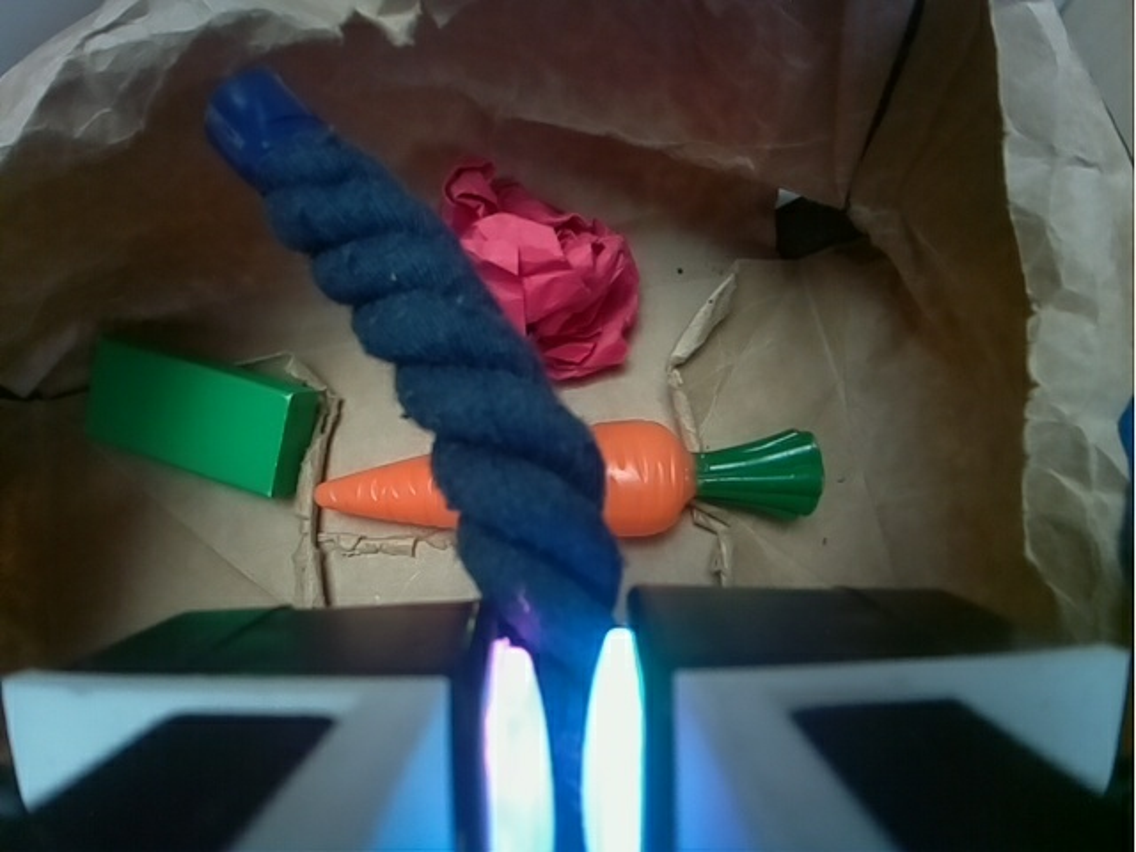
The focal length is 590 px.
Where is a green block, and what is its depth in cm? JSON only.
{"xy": [231, 425], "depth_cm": 15.3}
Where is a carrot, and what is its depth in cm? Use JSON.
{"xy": [774, 474], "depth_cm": 14.2}
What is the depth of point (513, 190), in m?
0.151
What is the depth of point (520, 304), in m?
0.131
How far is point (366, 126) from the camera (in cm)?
13.9
